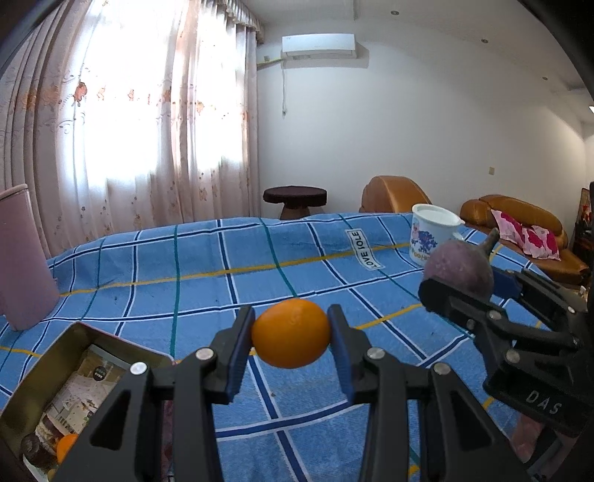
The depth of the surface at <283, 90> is 80.4 inches.
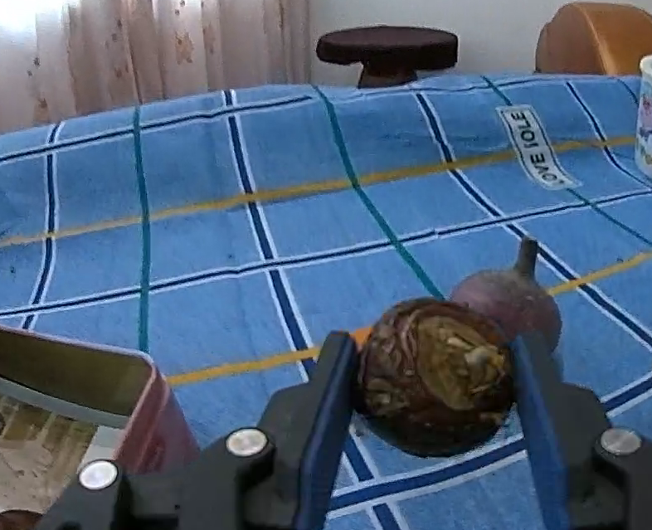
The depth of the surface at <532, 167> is 15.1 inches.
